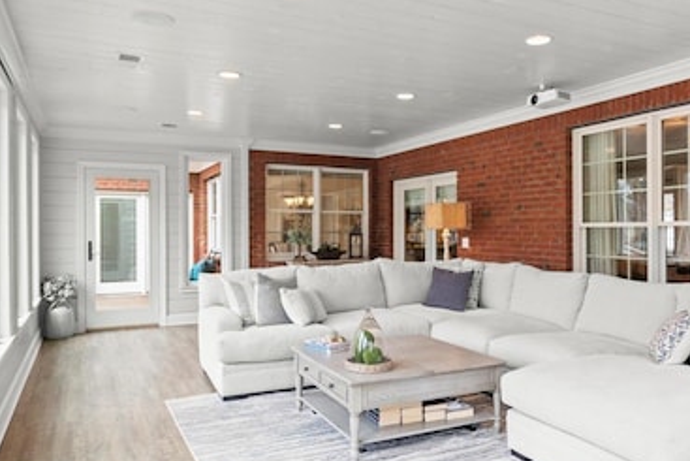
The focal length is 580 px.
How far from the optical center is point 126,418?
156 inches

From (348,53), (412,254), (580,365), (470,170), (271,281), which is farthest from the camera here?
(412,254)

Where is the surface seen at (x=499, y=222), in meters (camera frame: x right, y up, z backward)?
(1.68, 0.08, -6.21)

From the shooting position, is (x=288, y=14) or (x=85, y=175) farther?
(x=85, y=175)

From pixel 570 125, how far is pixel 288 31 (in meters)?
2.95

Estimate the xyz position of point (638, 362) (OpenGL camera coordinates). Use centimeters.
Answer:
(161, -72, -311)

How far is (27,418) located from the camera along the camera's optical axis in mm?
3968

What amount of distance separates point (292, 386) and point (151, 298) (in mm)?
3800

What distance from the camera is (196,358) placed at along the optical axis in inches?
227

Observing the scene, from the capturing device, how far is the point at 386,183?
8.56m

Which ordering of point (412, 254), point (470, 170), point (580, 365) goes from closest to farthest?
point (580, 365) < point (470, 170) < point (412, 254)

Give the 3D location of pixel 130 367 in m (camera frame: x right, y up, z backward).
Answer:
(-1.94, -1.25, -5.42)

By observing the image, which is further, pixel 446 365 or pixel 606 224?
pixel 606 224

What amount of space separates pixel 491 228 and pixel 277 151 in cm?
330

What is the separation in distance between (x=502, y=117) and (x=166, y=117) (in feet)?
12.0

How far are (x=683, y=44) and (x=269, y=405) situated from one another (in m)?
3.79

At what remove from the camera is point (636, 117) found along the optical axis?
4712mm

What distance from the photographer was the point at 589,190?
17.1 feet

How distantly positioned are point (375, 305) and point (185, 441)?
2464 millimetres

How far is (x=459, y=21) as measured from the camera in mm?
3432

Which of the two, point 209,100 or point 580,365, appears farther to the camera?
point 209,100

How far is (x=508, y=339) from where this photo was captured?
13.2ft

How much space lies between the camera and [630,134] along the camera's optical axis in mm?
4815
